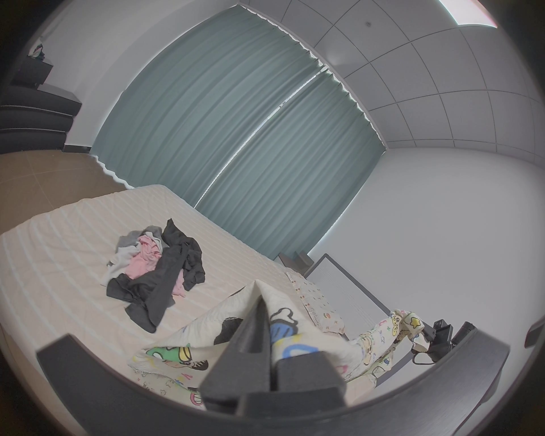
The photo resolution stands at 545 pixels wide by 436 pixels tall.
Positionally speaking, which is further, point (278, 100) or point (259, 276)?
point (278, 100)

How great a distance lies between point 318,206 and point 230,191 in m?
1.170

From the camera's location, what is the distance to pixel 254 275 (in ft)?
3.433

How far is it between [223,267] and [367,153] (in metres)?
2.446

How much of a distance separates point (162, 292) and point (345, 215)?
218.4 centimetres

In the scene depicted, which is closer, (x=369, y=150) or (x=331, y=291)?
(x=331, y=291)

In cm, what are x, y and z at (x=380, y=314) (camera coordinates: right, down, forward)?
(90.5, 79.9, 90.2)

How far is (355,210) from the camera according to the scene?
6.209 feet

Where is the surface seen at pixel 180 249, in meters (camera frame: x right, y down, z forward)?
(-0.372, 0.132, 0.536)

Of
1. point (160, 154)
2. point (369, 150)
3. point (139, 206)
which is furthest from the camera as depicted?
point (369, 150)

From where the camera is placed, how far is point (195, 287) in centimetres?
57.1

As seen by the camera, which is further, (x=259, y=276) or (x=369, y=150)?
(x=369, y=150)

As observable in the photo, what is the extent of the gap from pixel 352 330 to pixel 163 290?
143.5cm

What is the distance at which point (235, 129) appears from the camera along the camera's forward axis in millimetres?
1440

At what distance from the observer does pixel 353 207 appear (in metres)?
1.941

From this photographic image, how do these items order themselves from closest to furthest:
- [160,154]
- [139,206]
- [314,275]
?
[139,206] < [160,154] < [314,275]

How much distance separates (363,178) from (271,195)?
150.5cm

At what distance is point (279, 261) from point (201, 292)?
1.528 metres

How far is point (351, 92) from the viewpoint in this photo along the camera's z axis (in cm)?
155.2

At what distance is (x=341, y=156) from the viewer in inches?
71.83

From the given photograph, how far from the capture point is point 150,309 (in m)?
0.295

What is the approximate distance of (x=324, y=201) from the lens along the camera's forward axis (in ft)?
6.435

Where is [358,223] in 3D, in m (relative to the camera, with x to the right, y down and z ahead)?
(1.115, 0.078, 1.719)
